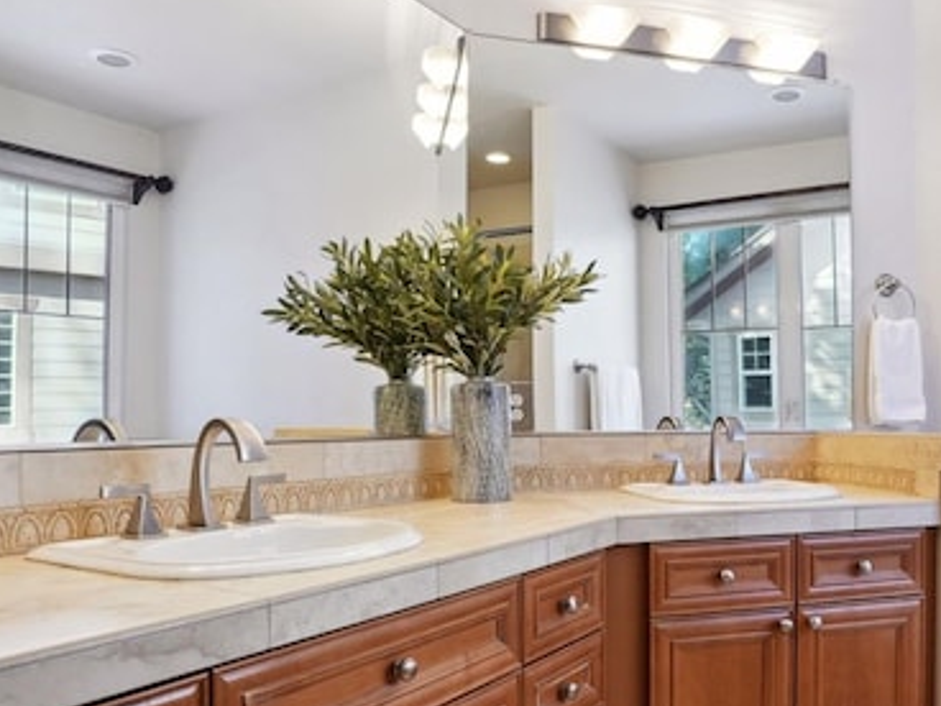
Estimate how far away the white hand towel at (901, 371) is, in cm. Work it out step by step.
Edge pixels: (898, 317), (898, 425)
Actual size ≈ 31.9 cm
Size in the image = 425 − 317 = 108 px
Focal length ≈ 820 px
Distance from the camera = focal length × actual size ÷ size in the image = 820 × 31.9 ÷ 108 = 242.2 cm
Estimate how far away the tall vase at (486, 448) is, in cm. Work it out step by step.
Edge pixels: (481, 379), (483, 503)
Actual size ≈ 29.0 cm
Size in the image = √((483 − 481)² + (503 − 379)²) = 124 px
Distance from the camera = focal length × actual size ÷ size in the image = 820 × 29.0 ÷ 124 = 191.8 cm
